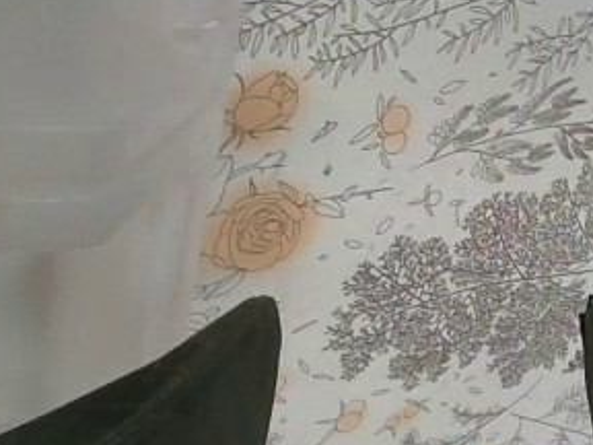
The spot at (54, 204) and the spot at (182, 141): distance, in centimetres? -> ~3.1 cm
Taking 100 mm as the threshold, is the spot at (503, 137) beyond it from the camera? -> yes
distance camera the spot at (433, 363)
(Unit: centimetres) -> ~31.2 cm
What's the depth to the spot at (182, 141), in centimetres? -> ~18.0 cm
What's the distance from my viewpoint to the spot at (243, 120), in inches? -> ~8.7 in
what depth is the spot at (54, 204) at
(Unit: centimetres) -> ~16.2 cm
